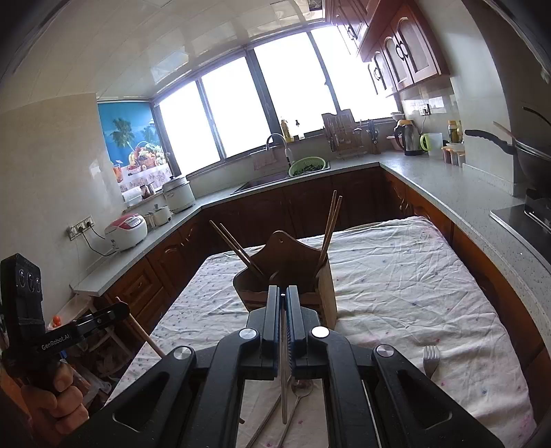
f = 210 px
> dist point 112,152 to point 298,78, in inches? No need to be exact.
Best guess: 78 in.
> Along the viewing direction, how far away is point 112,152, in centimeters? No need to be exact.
Point 112,152 sits about 144 cm away.
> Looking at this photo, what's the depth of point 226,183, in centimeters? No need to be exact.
It's roughly 217 cm from the lens.
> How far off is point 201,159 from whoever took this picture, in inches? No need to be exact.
I'd estimate 90 in.
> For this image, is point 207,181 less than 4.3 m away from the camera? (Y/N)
Y
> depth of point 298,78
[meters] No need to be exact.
Depth: 1.70 m.
